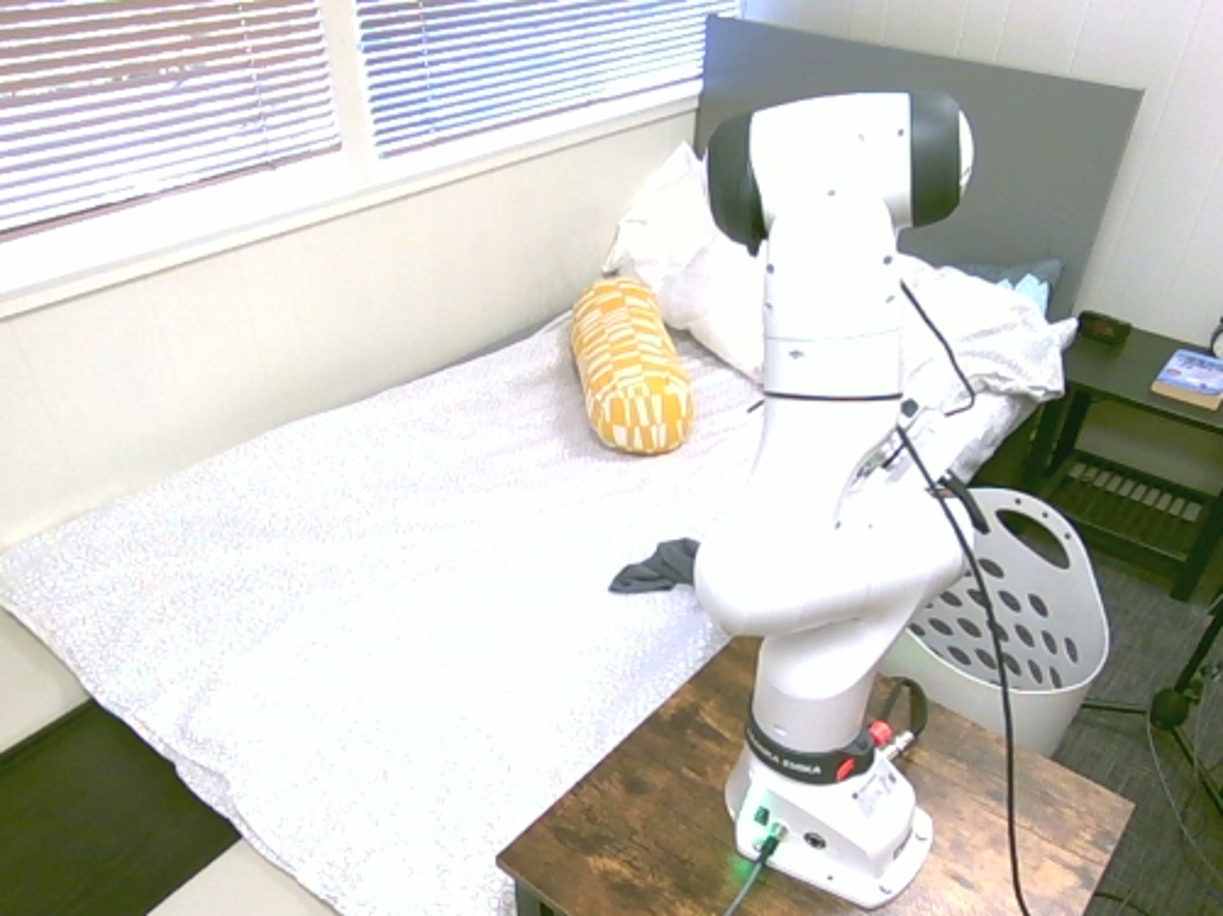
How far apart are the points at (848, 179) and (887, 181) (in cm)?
3.0
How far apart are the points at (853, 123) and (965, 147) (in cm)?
9.0
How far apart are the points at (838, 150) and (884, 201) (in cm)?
5.4
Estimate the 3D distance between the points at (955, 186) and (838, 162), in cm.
9.5
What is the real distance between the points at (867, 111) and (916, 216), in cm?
8.8
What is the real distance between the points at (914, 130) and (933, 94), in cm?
3.8
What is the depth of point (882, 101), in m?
0.746
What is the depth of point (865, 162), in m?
0.743
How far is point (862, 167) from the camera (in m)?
0.744
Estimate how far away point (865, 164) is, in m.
0.743
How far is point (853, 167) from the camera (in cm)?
74.6
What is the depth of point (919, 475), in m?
1.241
